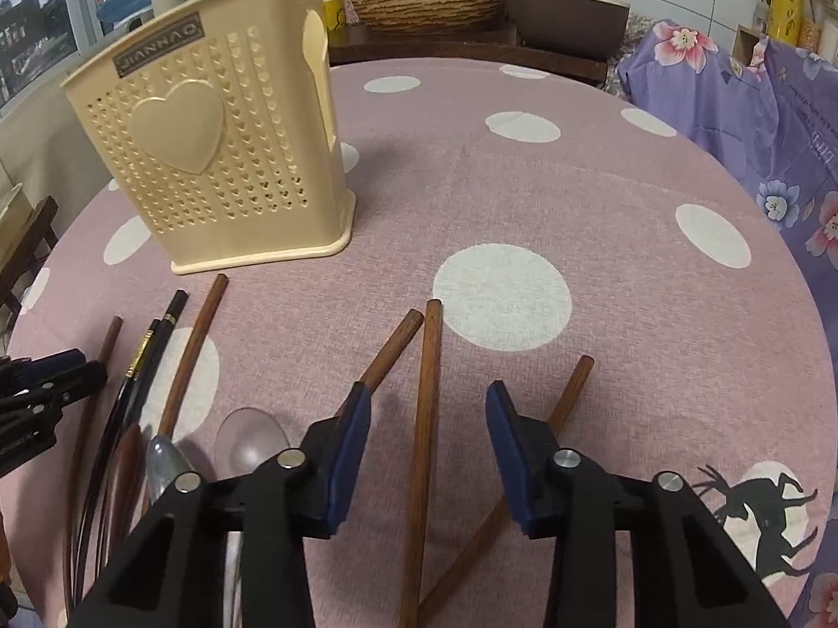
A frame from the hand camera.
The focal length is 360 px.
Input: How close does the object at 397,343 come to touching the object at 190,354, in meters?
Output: approximately 0.094 m
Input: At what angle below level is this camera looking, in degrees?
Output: approximately 54 deg
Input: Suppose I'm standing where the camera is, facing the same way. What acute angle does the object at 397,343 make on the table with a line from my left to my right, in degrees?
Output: approximately 59 deg
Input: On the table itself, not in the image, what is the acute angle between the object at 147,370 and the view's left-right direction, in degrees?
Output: approximately 81 deg
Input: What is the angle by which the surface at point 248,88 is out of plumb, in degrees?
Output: approximately 2 deg
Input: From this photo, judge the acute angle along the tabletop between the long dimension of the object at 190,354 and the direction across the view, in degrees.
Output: approximately 85 deg
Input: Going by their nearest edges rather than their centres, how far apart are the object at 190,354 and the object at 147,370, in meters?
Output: approximately 0.020 m
